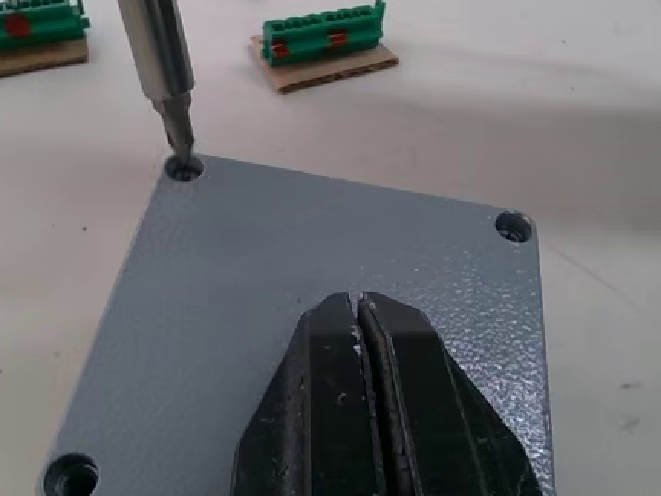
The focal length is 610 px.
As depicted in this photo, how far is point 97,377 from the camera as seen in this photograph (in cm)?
9.3

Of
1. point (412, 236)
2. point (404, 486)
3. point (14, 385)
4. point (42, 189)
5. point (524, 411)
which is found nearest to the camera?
point (404, 486)

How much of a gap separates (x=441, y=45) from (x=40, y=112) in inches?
6.19

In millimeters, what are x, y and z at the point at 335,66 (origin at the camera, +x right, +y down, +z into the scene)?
(2, -68, 229)

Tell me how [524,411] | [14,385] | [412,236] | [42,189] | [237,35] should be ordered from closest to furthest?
[524,411] → [412,236] → [14,385] → [42,189] → [237,35]

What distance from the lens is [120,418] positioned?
0.296 feet

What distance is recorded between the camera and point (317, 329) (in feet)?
0.28

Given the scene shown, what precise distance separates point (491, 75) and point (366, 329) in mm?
183

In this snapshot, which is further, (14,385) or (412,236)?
(14,385)

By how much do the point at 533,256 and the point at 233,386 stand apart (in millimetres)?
62

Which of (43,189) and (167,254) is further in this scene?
(43,189)

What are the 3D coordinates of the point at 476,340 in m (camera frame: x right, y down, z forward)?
(0.025, 0.016, 0.105)

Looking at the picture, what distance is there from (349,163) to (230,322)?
113 millimetres

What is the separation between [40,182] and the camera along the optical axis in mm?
181

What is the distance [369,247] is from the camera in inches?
4.52

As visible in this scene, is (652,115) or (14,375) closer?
(14,375)

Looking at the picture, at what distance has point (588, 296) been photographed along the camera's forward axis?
0.609ft

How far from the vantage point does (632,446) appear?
0.519 ft

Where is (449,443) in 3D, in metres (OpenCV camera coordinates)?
(0.012, 0.020, 0.064)

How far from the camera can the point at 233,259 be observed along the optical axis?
0.11m

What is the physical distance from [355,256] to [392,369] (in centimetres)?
4.1

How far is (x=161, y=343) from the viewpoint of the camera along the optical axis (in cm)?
9.8
